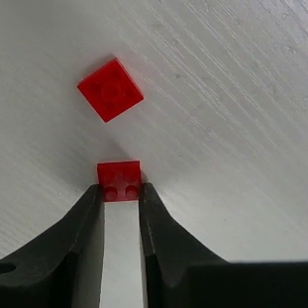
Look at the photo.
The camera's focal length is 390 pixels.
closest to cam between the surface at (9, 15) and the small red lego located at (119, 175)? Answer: surface at (9, 15)
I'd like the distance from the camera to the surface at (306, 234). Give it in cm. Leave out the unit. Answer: 16.5
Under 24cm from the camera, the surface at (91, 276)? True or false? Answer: True.
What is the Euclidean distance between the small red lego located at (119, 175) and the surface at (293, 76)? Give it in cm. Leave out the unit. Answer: 7.0
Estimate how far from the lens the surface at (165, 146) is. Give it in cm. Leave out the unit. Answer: 14.2
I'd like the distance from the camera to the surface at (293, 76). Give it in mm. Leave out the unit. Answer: 129
